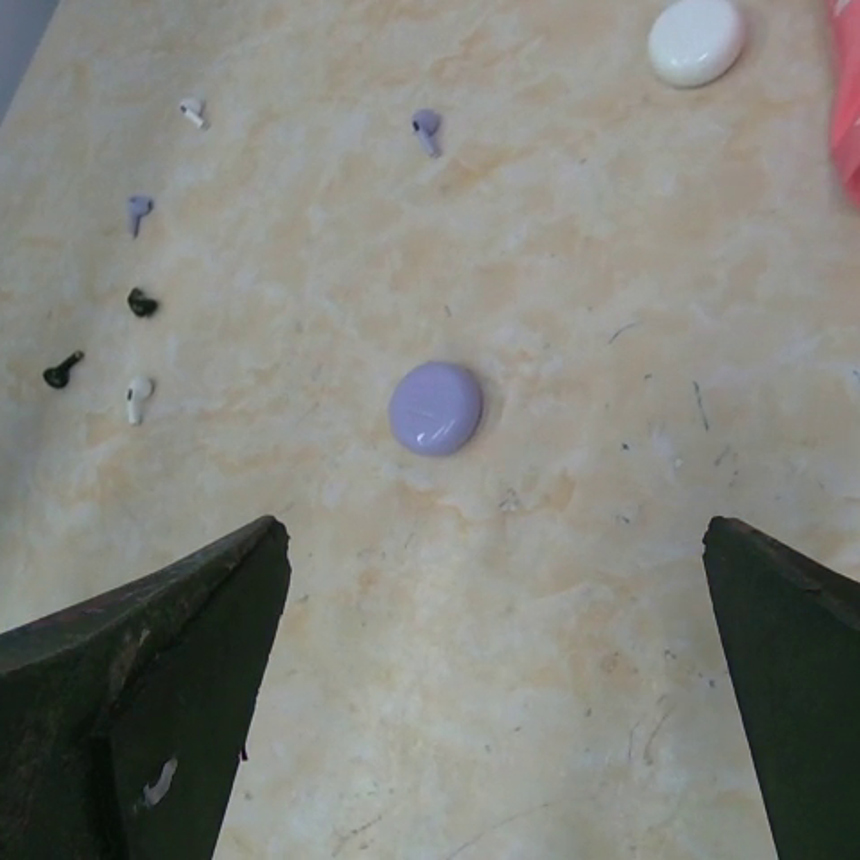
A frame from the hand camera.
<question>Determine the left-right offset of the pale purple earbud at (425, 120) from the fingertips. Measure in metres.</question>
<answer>0.053 metres left</answer>
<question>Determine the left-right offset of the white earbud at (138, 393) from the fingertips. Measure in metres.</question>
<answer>0.249 metres left</answer>
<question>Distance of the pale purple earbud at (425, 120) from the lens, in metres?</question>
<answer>approximately 0.431 metres</answer>
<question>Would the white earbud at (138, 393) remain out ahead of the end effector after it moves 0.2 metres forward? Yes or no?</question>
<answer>yes</answer>
